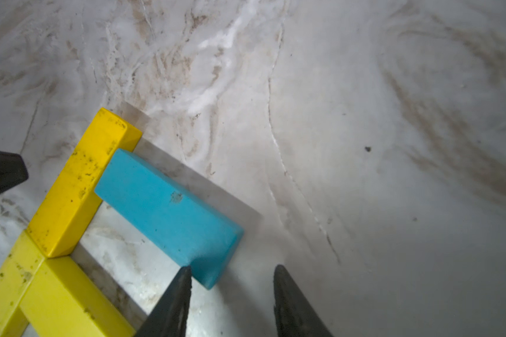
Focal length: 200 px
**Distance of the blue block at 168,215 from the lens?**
Roughly 10cm.

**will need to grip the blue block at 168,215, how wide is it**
It's about 3cm across.

